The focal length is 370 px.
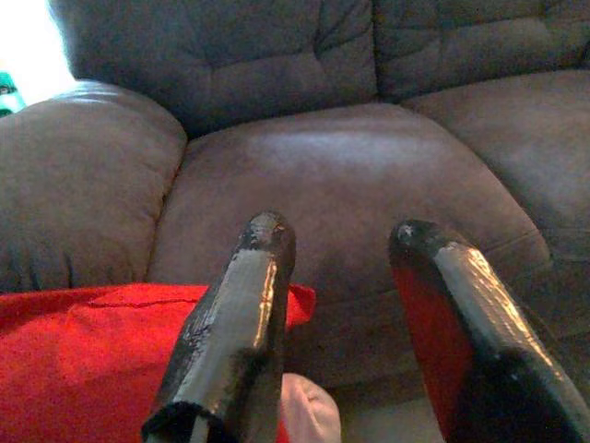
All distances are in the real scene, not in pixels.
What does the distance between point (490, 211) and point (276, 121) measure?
0.461 meters

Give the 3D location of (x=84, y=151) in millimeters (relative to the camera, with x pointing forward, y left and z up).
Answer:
(464, 263, 80)

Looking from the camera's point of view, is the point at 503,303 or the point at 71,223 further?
the point at 71,223

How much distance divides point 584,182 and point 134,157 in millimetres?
616

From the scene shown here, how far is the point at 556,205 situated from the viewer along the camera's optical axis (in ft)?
1.586

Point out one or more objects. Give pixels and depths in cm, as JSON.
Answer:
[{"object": "sofa seat", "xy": [341, 158], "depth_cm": 55.9}]

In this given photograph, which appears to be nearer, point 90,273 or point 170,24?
point 90,273

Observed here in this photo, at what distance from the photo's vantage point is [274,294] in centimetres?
6.4

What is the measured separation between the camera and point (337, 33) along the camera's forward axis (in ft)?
2.722

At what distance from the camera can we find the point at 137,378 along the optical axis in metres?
0.270

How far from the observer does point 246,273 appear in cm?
6.7

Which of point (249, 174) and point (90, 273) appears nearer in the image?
point (90, 273)

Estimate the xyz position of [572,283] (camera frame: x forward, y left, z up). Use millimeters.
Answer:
(473, -359, -87)

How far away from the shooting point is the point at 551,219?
47.7 cm

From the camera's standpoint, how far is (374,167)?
1.742 ft

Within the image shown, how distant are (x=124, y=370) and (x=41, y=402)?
0.059 metres

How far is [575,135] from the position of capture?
554 mm

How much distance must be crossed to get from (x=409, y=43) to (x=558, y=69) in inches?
14.88
